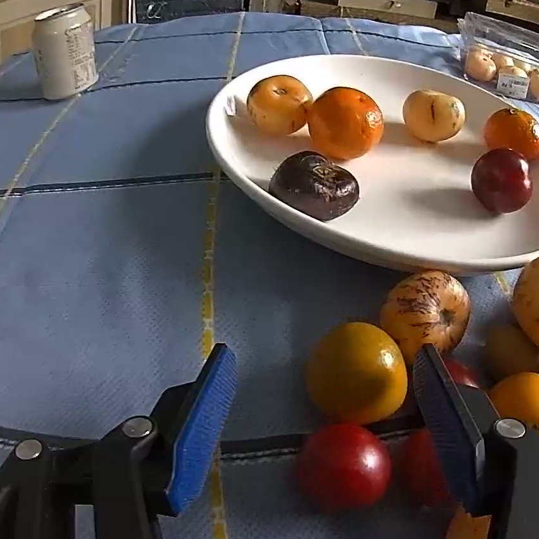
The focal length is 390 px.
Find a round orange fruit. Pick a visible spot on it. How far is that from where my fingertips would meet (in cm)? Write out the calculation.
Where the fingertips would meet: at (325, 354), depth ≈ 13.1 cm
Round orange fruit: at (356, 373), depth ≈ 12.8 cm
Ahead = object depth − fingertip depth = 12.8 − 13.1 = -0.3 cm
Right of the fingertips ≈ 1.0 cm
Down from the fingertips ≈ 0.6 cm
Total distance = √(ahead² + right² + down²) = √((-0.3)² + 1.0² + 0.6²) = 1.2 cm
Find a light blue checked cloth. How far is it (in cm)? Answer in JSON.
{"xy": [37, 277], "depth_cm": 16.9}
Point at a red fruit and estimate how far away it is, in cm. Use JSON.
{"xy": [344, 465], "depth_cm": 11.0}
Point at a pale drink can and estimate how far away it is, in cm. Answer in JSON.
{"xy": [64, 51], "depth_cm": 26.9}
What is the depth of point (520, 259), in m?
0.165
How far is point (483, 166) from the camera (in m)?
0.221
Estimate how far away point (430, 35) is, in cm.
53.4
